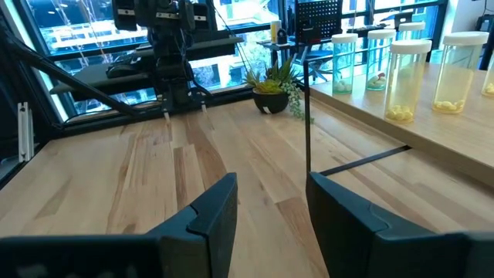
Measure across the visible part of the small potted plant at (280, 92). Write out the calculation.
True size ≈ 11.8 cm
Endpoints: (254, 99), (297, 88)
Size in the image = sqrt((297 - 254)^2 + (99 - 88)^2) = 44 px
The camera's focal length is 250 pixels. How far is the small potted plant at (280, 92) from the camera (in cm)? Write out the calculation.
Depth = focal length * true size / size in the image = 250 * 11.8 / 44 = 67.0 cm
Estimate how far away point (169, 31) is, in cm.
54.5
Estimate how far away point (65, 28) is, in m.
2.910
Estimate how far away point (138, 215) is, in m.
0.360
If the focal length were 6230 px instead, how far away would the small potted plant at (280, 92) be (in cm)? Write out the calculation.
Depth = focal length * true size / size in the image = 6230 * 11.8 / 44 = 1670.8 cm
